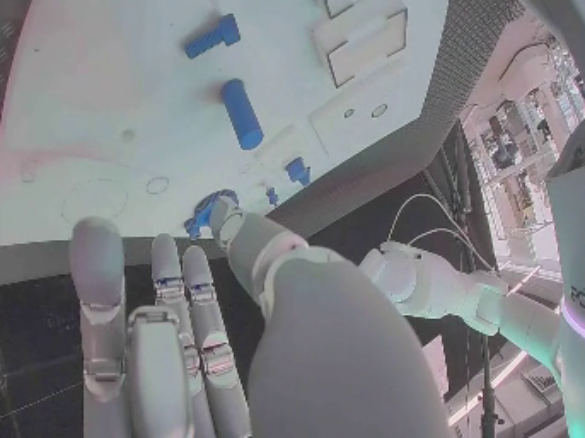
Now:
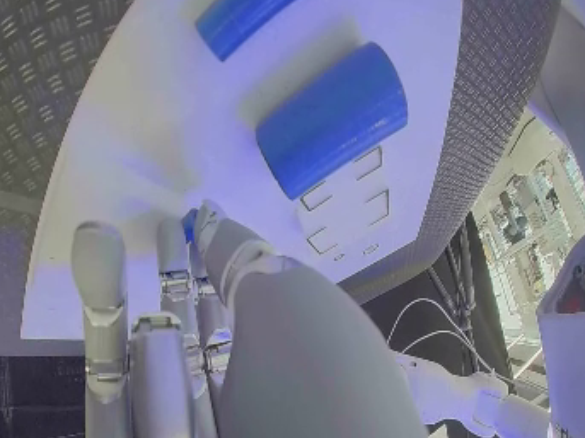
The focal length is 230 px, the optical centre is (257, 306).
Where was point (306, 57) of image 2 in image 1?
out of view
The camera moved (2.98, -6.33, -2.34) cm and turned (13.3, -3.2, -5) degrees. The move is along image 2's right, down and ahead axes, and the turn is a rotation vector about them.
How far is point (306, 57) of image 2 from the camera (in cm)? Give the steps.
In image 1: out of view, so can't triangulate
Depth by eye ≈ 7.3 cm
